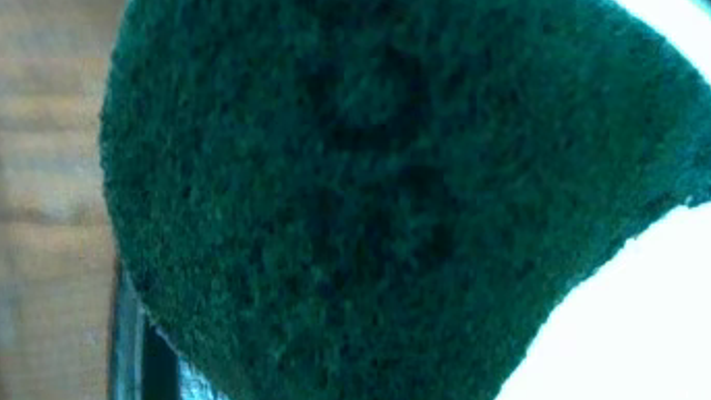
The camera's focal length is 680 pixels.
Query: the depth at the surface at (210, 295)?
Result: 7.0 cm or so.
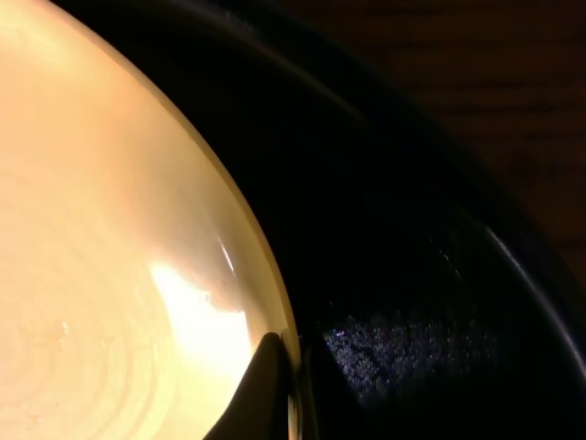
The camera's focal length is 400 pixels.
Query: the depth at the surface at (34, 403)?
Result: 11.5 cm or so.
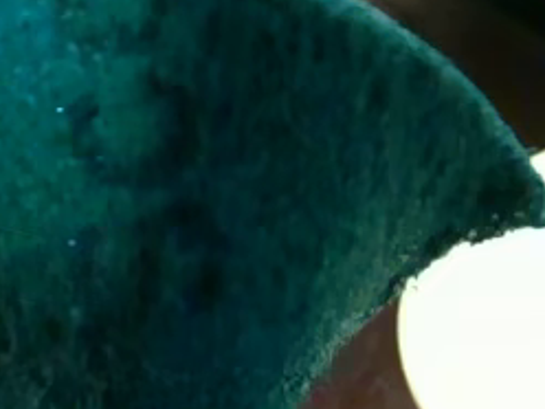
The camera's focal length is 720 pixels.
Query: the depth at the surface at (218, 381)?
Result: 6.5 cm or so.
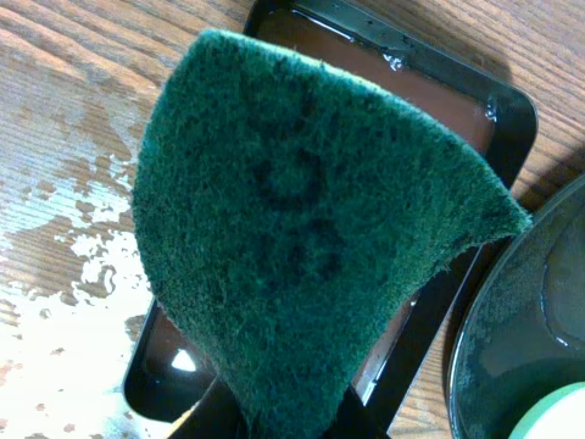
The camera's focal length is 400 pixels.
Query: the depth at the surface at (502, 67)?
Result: 27.6 cm or so.
